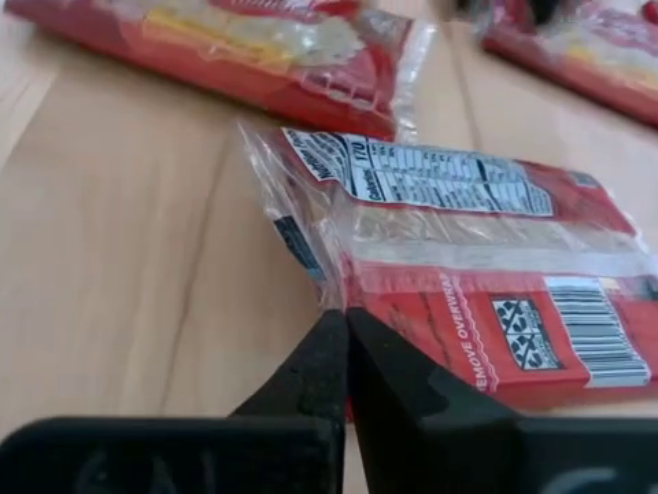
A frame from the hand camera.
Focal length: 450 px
(1) distance camera the surface at <172, 294>
Answer in a sentence.
Solution: The camera is separated from the surface at <172, 294> by 12.9 cm.
(2) How far from the camera would you say the bag at <474, 276> is? Answer in a sentence.
Solution: The bag at <474, 276> appears at a camera distance of 14.2 cm.
(3) Find the distance between the surface at <185, 170> and the camera. Answer in a sentence.
Solution: From the look of it, the surface at <185, 170> is 15.6 cm from the camera.
